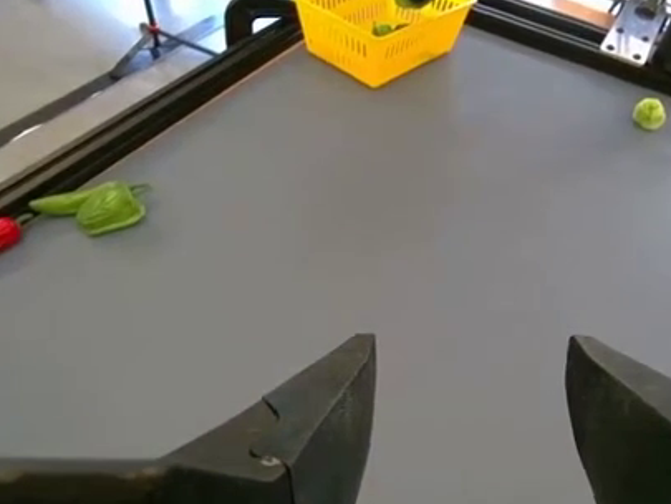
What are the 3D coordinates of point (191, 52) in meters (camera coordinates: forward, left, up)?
(2.157, 0.538, 0.758)

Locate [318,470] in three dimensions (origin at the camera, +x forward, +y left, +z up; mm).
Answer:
(70, 2, -28)

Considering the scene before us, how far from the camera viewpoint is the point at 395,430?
0.918 feet

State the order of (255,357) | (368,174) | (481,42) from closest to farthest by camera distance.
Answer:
(255,357)
(368,174)
(481,42)

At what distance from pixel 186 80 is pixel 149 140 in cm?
6.5

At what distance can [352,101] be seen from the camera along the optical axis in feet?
1.591

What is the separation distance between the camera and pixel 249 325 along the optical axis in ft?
1.059

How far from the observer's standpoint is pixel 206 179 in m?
0.408

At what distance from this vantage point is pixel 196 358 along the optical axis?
30.8 centimetres

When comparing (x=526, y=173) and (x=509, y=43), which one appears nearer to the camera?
(x=526, y=173)

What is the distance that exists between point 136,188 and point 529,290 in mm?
280

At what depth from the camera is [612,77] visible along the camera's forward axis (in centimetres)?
54.6

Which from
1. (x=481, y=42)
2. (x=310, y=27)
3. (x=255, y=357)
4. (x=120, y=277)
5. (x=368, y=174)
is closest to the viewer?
(x=255, y=357)

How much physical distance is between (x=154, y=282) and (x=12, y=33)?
2.278m

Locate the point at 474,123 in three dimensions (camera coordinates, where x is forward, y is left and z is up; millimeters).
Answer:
(473, -125, 115)

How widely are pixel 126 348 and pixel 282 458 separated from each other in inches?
10.81

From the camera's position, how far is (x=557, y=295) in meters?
0.344

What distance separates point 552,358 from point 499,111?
0.265 meters

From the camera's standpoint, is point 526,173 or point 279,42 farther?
point 279,42

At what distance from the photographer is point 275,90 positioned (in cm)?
49.0

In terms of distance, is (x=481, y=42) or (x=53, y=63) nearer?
(x=481, y=42)

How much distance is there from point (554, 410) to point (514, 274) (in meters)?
0.101

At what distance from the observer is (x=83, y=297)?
334 mm
